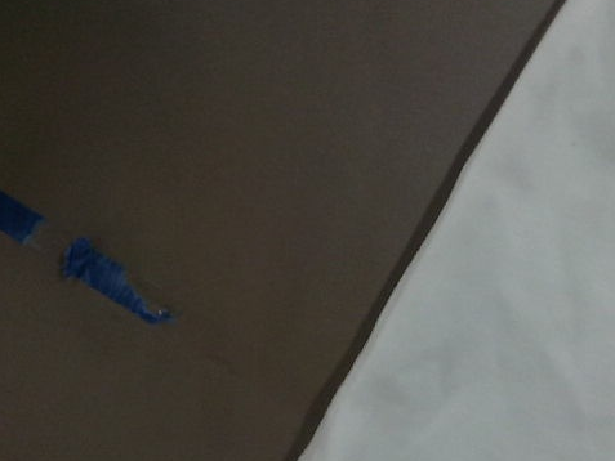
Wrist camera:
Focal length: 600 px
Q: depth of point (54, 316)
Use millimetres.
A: Depth: 176 millimetres.
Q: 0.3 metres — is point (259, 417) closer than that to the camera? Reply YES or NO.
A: YES
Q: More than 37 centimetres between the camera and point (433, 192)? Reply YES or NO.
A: NO
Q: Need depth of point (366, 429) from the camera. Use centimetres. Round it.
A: Approximately 18 centimetres.
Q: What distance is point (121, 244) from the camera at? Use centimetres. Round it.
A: 18 centimetres, roughly.
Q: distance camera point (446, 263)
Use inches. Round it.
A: Depth: 7 inches.
